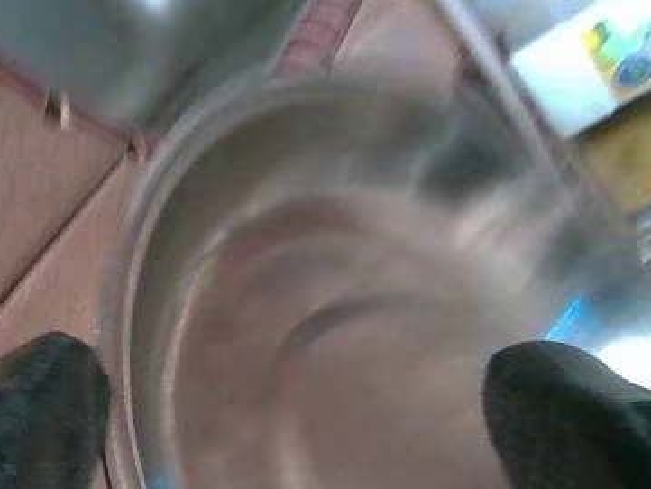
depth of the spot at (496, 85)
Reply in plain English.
The spot at (496, 85) sits about 42.5 cm away.

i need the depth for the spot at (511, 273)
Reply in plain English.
The spot at (511, 273) sits about 21.1 cm away.

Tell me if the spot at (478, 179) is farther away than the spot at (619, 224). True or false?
False

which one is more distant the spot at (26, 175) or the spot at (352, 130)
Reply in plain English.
That would be the spot at (352, 130).

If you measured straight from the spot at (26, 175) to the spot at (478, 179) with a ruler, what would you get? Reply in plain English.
The distance is about 12.3 cm.

